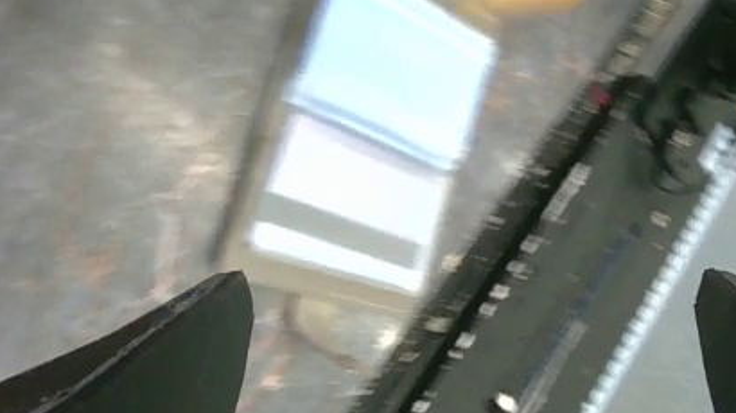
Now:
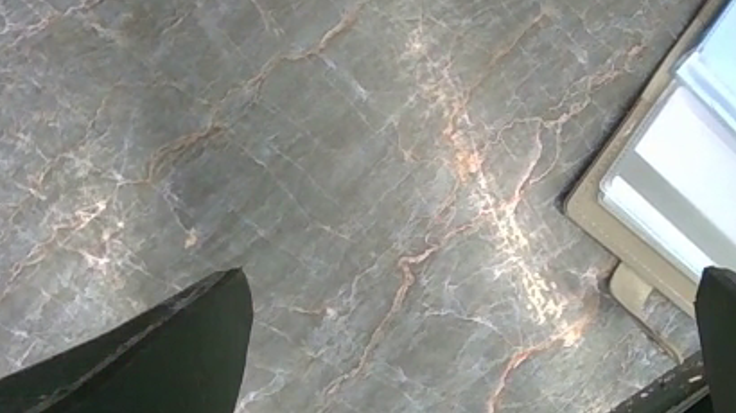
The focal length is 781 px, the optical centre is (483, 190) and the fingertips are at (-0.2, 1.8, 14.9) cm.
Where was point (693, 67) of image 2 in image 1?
[305, 91]
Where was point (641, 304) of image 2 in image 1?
[329, 325]
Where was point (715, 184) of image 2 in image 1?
[362, 191]
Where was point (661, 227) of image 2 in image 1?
[322, 250]
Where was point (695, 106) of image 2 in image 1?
[319, 127]
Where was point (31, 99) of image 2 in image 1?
out of view
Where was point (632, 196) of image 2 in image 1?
[283, 234]
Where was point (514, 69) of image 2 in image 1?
[112, 156]
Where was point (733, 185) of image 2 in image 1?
[380, 186]
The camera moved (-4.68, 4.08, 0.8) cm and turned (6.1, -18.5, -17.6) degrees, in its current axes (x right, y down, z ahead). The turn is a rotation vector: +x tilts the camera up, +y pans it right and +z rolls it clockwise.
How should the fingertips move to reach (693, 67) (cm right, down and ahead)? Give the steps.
Same point in image 1: (305, 91)
Lens distortion: small
Corrected for the turn = (305, 91) rotated by (-6.1, 18.5, 17.6) degrees = (582, 165)
Shift in x = 582 - 693 = -111 px
Pixels from centre = 582 - 483 = 99 px
Depth = (focal length * move right - pixels from centre * move ahead) / shift = (781 * (-4.68) - 99 * 0.8) / (-111) = (-3655.08 - 79.2) / (-111) = -3734.28 / (-111) = 33.6 cm
Right of the camera = (x - centre x) * depth / focal length = (693 - 483) * 33.6 / 781 = 9.0 cm
Down from the camera = (y - centre y) * depth / focal length = (67 - 190) * 33.6 / 781 = -5.3 cm
From the fingertips = (right, down, depth) - fingertips = (9.0, -5.3, 33.6) - (-0.2, 1.8, 14.9) = (9.2, -7.1, 18.7) cm
Between the fingers? no
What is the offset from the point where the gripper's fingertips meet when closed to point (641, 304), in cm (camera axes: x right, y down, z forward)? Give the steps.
Same point in image 1: (329, 325)
Lens distortion: small
Corrected for the turn = (329, 325) rotated by (-6.1, 18.5, 17.6) degrees = (533, 394)
Shift in x = 533 - 641 = -108 px
Pixels from centre = 533 - 483 = 50 px
Depth = (focal length * move right - pixels from centre * move ahead) / shift = (781 * (-4.68) - 50 * 0.8) / (-108) = (-3655.08 - 40) / (-108) = -3695.08 / (-108) = 34.2 cm
Right of the camera = (x - centre x) * depth / focal length = (641 - 483) * 34.2 / 781 = 6.9 cm
Down from the camera = (y - centre y) * depth / focal length = (304 - 190) * 34.2 / 781 = 5.0 cm
From the fingertips = (right, down, depth) - fingertips = (6.9, 5.0, 34.2) - (-0.2, 1.8, 14.9) = (7.1, 3.2, 19.3) cm
Between the fingers? no
